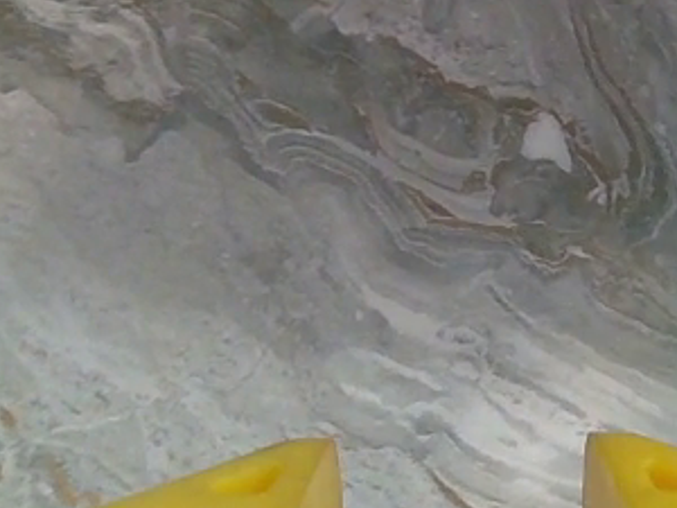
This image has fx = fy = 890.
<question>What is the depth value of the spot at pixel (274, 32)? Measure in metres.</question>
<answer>Looks like 0.24 m.</answer>
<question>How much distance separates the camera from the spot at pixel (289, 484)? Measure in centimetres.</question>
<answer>I'd estimate 8 cm.</answer>
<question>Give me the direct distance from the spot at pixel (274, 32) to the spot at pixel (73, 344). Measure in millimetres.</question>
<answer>I'd say 94 mm.</answer>
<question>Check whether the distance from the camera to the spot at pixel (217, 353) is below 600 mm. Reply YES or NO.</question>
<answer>YES</answer>
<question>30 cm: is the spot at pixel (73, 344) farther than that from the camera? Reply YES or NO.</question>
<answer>NO</answer>
